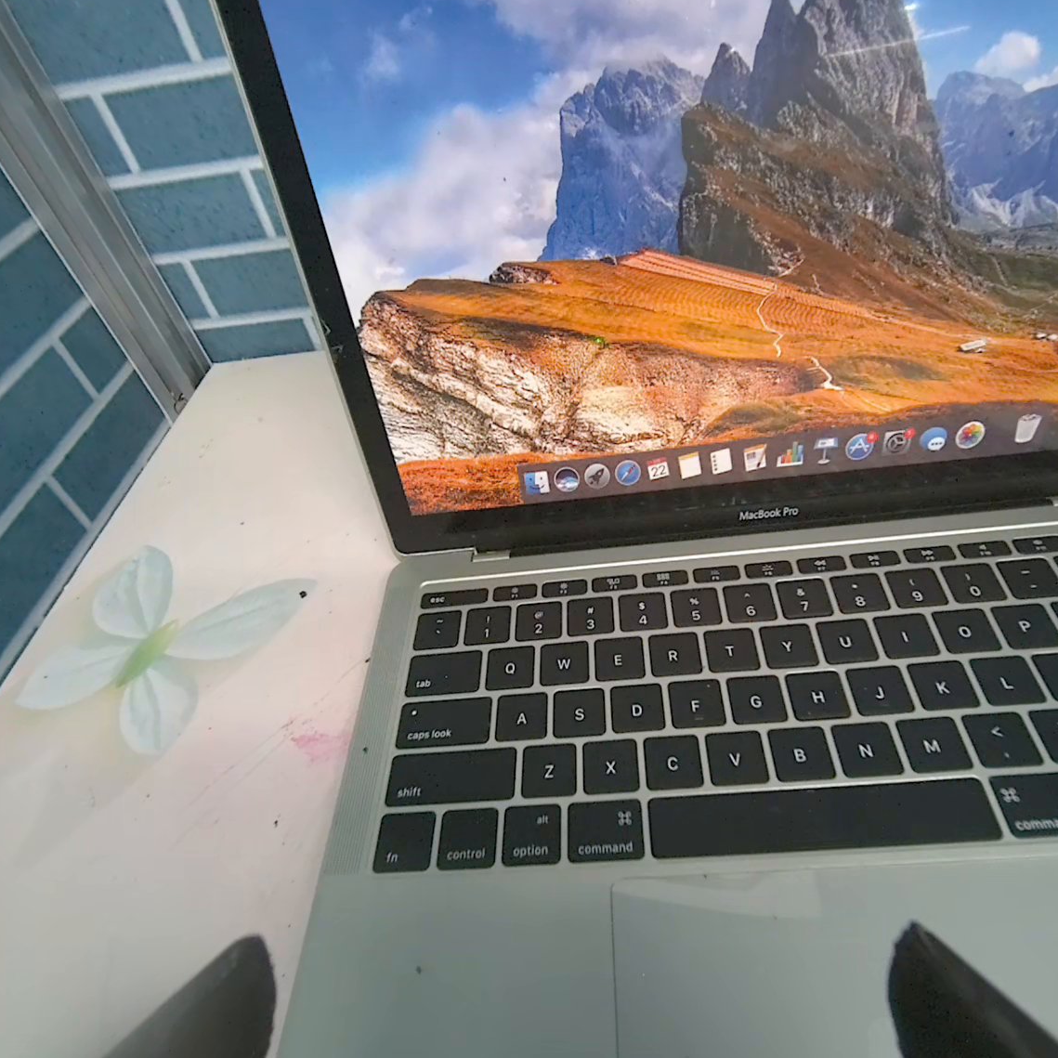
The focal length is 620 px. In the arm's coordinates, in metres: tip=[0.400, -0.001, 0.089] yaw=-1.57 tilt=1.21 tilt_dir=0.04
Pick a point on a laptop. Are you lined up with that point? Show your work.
Laptop: at (769, 724)
Going straight down, the gripper lands at: (611, 1033)
Error right in the picture ≈ 0.051 m
Error up in the picture ≈ 0.074 m
Picture right, in the arm's axes = (cos(yaw), sin(yaw)) = (cos(-1.57), sin(-1.57)) = (0.001, -1.000)
Picture up, in the arm's axes = (-sin(yaw), cos(yaw)) = (1.000, 0.001)
Move = error right × picture right + error up × picture up = 0.051 × (0.001, -1.000) + 0.074 × (1.000, 0.001) = (0.074, -0.051) m
Target = tip + move = (0.400, -0.001) + (0.074, -0.051) = (0.474, -0.052) m
Length of the move = √(0.074² + (-0.051)²) = 0.090 m
Lined up (within 0.02 m)? 0.090 ≥ 0.02, so no
